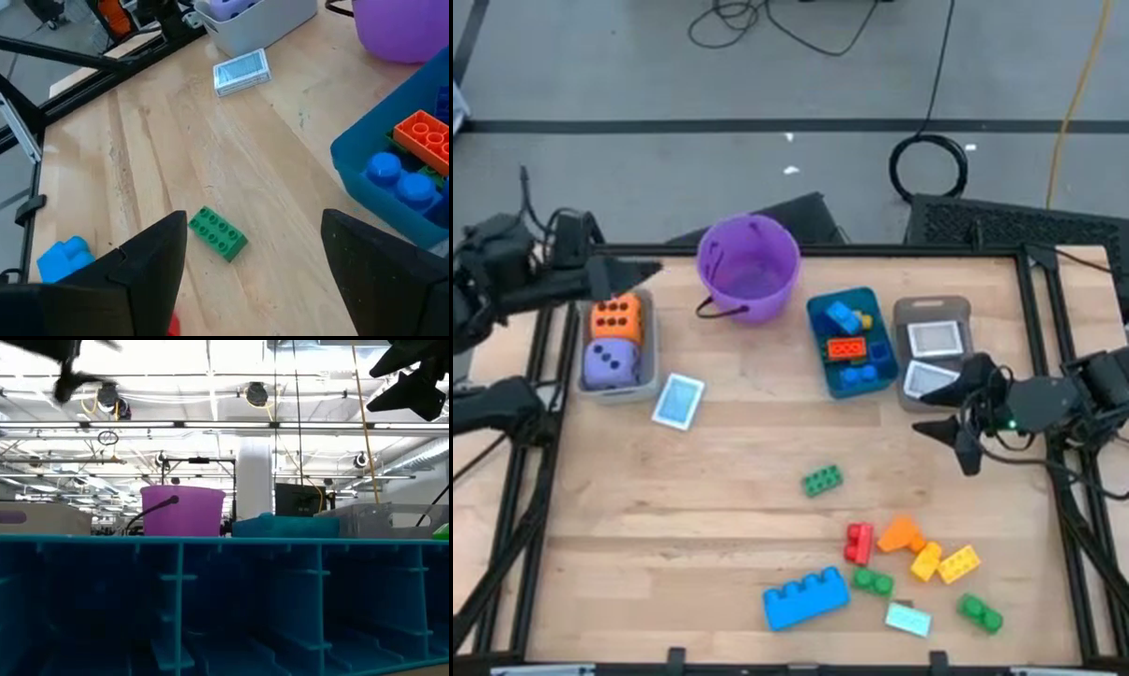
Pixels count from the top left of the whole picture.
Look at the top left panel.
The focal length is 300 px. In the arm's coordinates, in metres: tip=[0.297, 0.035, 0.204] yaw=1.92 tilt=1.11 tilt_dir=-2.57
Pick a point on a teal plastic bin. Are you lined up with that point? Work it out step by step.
Teal plastic bin: at (372, 190)
Spot straight below the gripper: (336, 333)
Gap right in the image ≈ 0.060 m
Gap up in the image ≈ 0.095 m
Image right, in the arm's axes = (cos(yaw), sin(yaw)) = (cos(1.92), sin(1.92)) = (-0.342, 0.940)
Image up, in the arm's axes = (-sin(yaw), cos(yaw)) = (-0.940, -0.342)
Move = gap right × image right + gap up × image up = 0.060 × (-0.342, 0.940) + 0.095 × (-0.940, -0.342) = (-0.110, 0.024) m
New position = tip + move = (0.297, 0.035) + (-0.110, 0.024) = (0.187, 0.059) m
Distance to move = √((-0.110)² + 0.024²) = 0.113 m
Lined up (within 0.02 m)? 0.113 ≥ 0.02, so no
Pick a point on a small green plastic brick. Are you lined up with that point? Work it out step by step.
Small green plastic brick: at (218, 232)
Spot straight below the gripper: (336, 333)
Gap right in the image ≈ -0.097 m
Gap up in the image ≈ 0.101 m
Image right, in the arm's axes = (cos(yaw), sin(yaw)) = (cos(1.92), sin(1.92)) = (-0.342, 0.940)
Image up, in the arm's axes = (-sin(yaw), cos(yaw)) = (-0.940, -0.342)
Move = gap right × image right + gap up × image up = -0.097 × (-0.342, 0.940) + 0.101 × (-0.940, -0.342) = (-0.062, -0.126) m
New position = tip + move = (0.297, 0.035) + (-0.062, -0.126) = (0.235, -0.091) m
Distance to move = √((-0.062)² + (-0.126)²) = 0.140 m
Lined up (within 0.02 m)? 0.140 ≥ 0.02, so no
